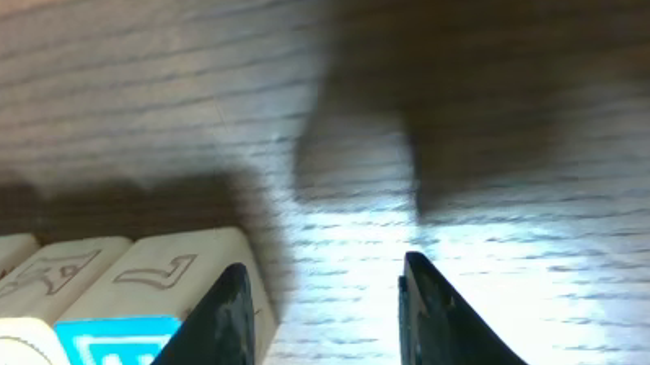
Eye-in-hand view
Does the wooden cube at pixel (116, 328) appear on the left or right relative to the tool tip? Return JSON. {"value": "left"}
So how far away from us is the wooden cube at pixel (116, 328) in this picture? [cm] Return JSON. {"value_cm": 9.8}
